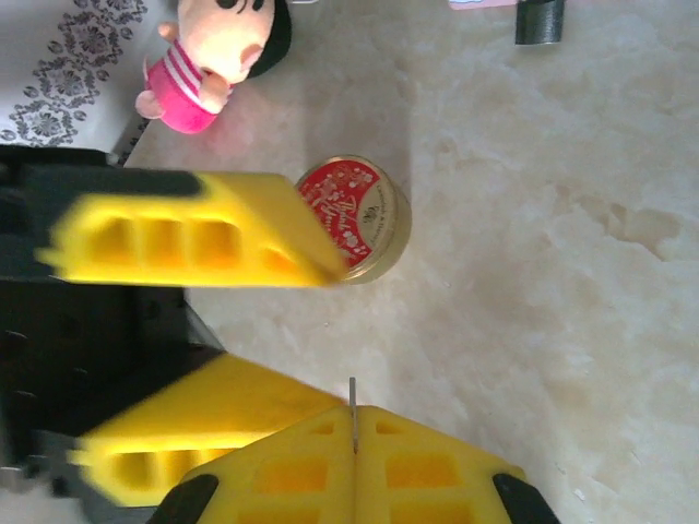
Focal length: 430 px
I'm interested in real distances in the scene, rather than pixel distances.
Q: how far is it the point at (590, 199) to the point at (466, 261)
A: The direct distance between the point at (590, 199) and the point at (466, 261) works out to 9.1cm.
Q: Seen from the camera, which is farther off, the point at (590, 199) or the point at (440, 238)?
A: Of the two, the point at (590, 199) and the point at (440, 238), the farther is the point at (440, 238).
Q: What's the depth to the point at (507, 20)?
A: The distance between the lens and the point at (507, 20) is 33.5cm.
